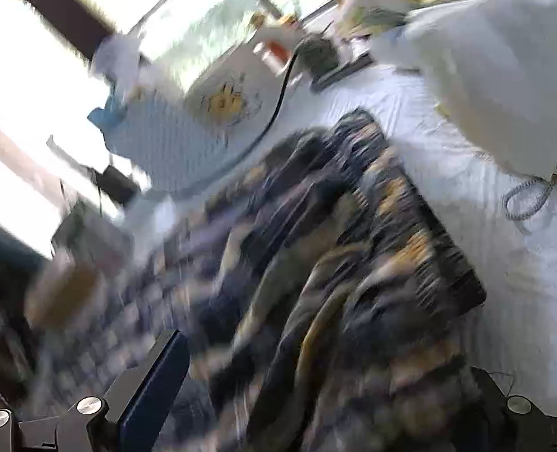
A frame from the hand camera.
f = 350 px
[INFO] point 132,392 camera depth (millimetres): 78
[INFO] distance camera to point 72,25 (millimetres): 377
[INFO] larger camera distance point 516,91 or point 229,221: point 229,221
